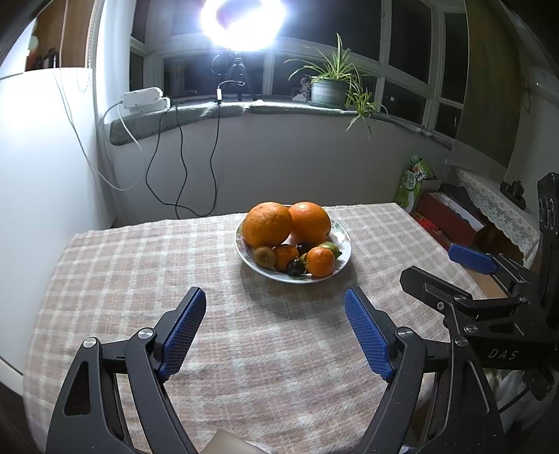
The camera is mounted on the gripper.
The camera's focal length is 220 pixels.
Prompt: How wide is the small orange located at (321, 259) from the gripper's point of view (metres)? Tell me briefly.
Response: The small orange located at (321, 259): about 0.04 m.

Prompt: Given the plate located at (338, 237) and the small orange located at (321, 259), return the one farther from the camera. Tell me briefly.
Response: That would be the plate.

